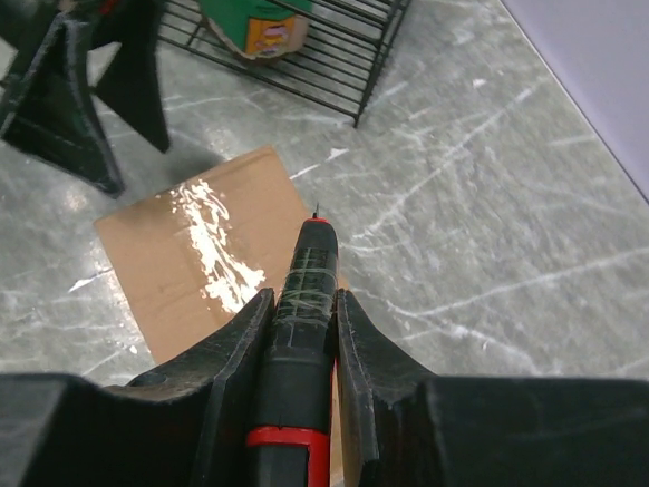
Comparing the spot at <430, 262> with the spot at <296, 212>, the object at greater depth is the spot at <430, 262>.
Along the optical axis, the spot at <23, 323> is offset behind the spot at <180, 349> by nine centimetres.
The spot at <55, 26> and the spot at <23, 323> are thirty-one centimetres apart.
